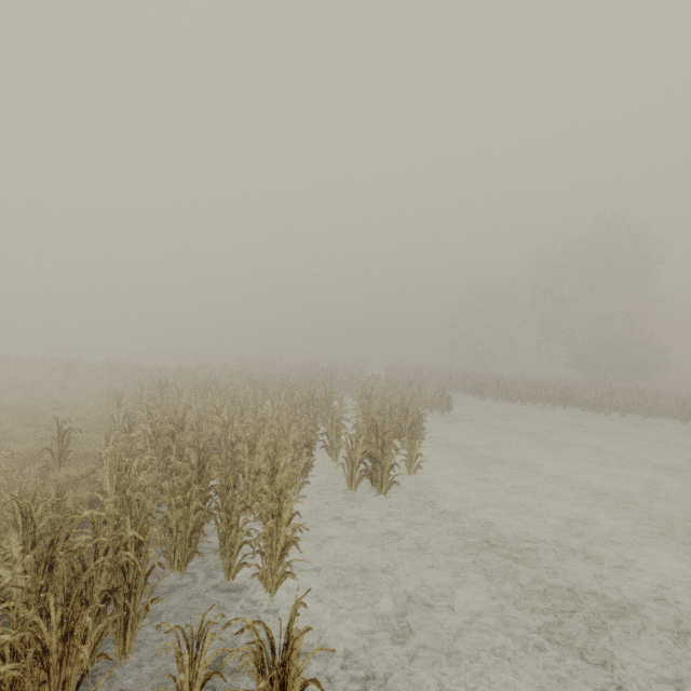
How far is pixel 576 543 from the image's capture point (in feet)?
24.4

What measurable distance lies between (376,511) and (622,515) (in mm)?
6454

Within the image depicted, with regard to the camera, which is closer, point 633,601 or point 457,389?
point 633,601

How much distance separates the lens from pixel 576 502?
9.54 m

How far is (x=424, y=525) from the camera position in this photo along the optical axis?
7.78m

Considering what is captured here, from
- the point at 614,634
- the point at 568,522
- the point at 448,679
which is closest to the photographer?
the point at 448,679

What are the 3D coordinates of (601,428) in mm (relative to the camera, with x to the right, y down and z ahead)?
(14449, 4654, 19469)

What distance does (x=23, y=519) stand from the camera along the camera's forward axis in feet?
15.7

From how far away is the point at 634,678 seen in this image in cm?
434

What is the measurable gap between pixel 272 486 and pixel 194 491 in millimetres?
1297

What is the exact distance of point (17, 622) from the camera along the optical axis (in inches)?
115

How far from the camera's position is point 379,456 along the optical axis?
880cm

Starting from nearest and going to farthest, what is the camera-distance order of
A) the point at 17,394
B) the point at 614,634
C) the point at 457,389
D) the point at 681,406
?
the point at 614,634 < the point at 17,394 < the point at 681,406 < the point at 457,389

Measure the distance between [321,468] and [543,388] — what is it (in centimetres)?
2154

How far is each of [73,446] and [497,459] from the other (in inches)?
561

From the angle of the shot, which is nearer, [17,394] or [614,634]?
[614,634]

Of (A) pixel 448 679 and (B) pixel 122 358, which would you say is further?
(B) pixel 122 358

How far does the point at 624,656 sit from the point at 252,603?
5.17m

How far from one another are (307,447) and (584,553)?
6719 millimetres

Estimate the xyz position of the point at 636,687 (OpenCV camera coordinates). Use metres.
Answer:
(3.56, 4.18, 4.23)

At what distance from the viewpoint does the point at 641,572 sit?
258 inches

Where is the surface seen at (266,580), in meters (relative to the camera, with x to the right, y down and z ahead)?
(-1.18, 3.50, 5.15)
